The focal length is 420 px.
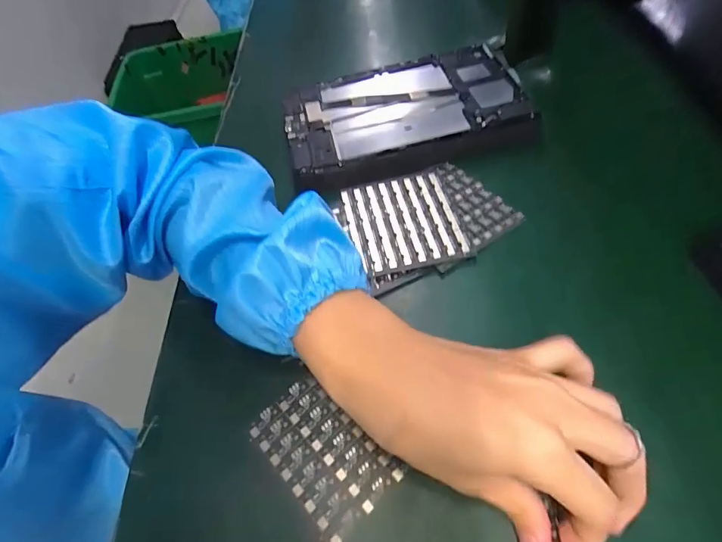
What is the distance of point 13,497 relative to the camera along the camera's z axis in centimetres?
23.6

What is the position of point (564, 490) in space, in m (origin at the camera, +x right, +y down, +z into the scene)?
(0.089, 0.095, 0.184)

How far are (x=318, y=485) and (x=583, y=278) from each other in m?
0.25

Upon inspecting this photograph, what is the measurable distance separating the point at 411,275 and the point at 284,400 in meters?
0.14

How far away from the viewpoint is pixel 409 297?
34.1cm

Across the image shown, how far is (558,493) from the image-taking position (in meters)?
0.19

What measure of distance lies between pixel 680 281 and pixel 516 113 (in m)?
0.20

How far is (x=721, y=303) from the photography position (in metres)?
0.29

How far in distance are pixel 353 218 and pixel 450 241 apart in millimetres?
89

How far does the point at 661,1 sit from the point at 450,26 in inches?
21.57

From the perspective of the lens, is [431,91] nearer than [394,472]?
No

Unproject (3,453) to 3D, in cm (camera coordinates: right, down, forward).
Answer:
(-19.8, 10.1, 23.5)

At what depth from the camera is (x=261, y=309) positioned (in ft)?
0.80

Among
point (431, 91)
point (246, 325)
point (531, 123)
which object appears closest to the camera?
point (246, 325)

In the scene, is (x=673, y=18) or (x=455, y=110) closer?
(x=455, y=110)

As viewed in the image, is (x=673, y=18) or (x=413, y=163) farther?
(x=673, y=18)

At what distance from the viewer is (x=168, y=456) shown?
287 mm

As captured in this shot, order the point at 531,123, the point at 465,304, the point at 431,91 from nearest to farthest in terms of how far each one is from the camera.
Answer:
the point at 465,304 → the point at 531,123 → the point at 431,91

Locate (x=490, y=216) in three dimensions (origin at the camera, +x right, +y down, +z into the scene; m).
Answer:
(0.111, -0.047, 0.366)

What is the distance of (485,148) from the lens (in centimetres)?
41.3

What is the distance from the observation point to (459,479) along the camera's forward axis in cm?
21.0

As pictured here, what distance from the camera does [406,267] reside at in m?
0.34

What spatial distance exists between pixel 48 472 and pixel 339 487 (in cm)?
18.1
